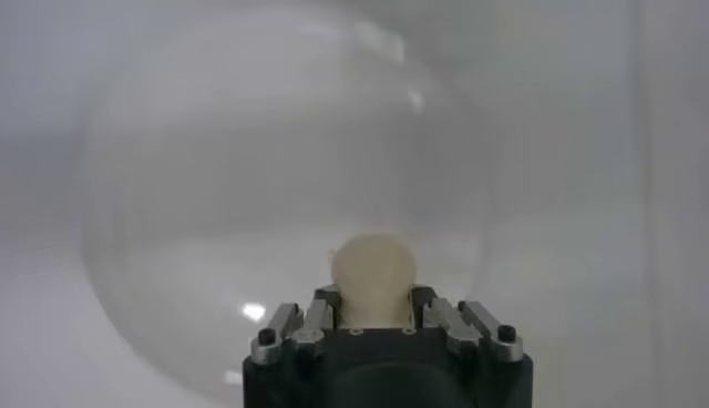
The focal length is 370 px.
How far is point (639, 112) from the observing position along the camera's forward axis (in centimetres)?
35.0

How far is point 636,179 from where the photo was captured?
35.3cm

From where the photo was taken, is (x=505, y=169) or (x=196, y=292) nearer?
(x=196, y=292)

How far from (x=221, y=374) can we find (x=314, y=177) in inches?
6.91

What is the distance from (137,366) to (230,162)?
177 mm

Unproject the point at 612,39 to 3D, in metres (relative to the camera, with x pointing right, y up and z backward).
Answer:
(0.242, 0.163, -0.343)

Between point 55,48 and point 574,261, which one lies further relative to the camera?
point 574,261

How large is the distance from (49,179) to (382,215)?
26.0 cm

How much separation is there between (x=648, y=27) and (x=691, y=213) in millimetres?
177

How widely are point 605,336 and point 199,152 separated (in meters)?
0.411

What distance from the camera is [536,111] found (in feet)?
1.098

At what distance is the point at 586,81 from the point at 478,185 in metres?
0.150

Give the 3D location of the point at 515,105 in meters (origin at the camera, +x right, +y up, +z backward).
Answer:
(0.144, 0.096, -0.331)

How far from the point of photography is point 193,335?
0.290m

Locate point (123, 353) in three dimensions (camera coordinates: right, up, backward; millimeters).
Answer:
(-184, -112, -284)

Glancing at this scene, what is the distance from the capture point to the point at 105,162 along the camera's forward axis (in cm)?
26.8

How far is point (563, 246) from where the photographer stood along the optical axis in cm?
34.5

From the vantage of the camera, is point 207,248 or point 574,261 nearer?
point 207,248

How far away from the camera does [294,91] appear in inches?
11.41

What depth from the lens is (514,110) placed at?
33.1cm

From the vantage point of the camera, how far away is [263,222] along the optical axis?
294mm
